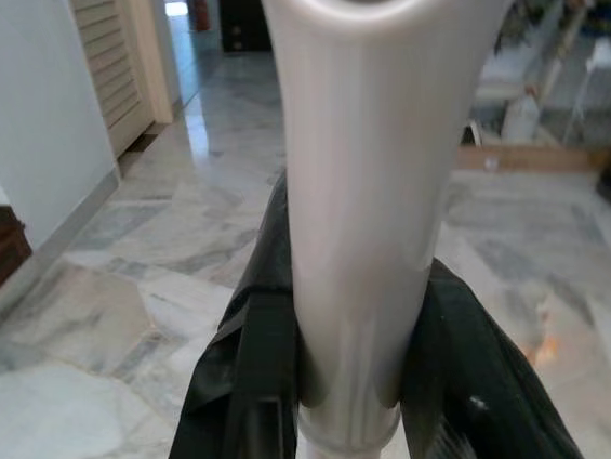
### What is the distance between the camera and the surface at (101, 453)? [inches] Round it. Reply in plain English.
It's 34 inches away.

### Are the camera and the surface at (175, 299) separated by more than 23 inches? True or false?
true

### From the surface at (337, 300), how far is the surface at (486, 314)? [inches] Round it. Reply in plain English.
Close to 1 inch.

